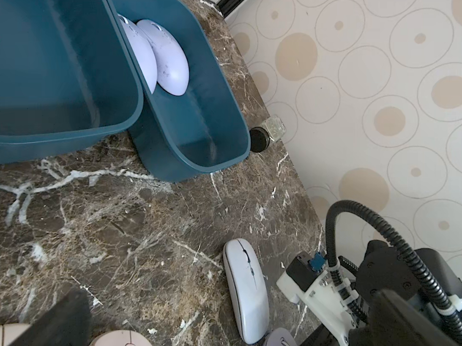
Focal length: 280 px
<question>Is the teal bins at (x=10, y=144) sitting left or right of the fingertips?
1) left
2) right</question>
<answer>1) left</answer>
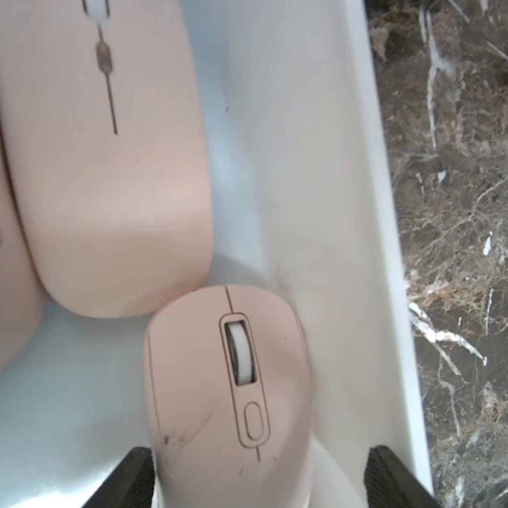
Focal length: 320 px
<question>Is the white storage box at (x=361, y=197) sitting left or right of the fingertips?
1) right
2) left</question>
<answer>1) right</answer>
